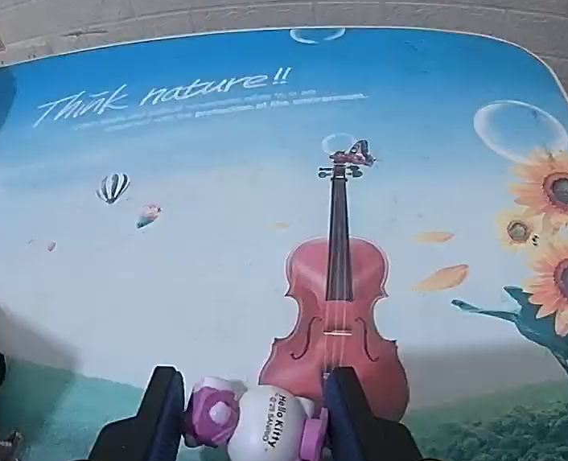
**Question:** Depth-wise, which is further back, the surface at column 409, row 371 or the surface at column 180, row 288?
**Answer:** the surface at column 180, row 288

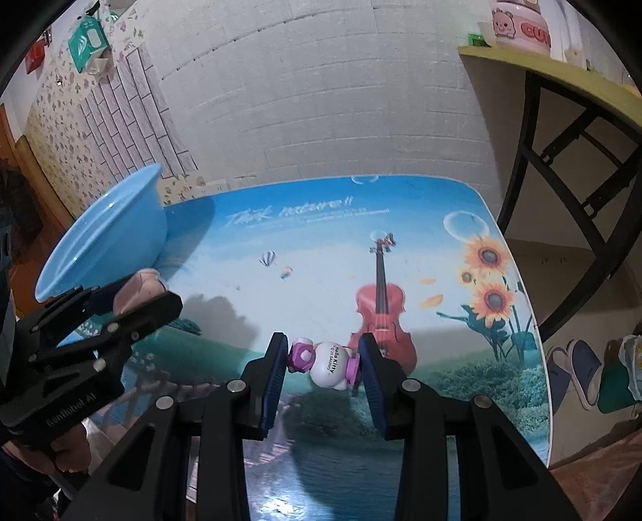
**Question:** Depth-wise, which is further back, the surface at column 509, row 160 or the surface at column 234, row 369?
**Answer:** the surface at column 509, row 160

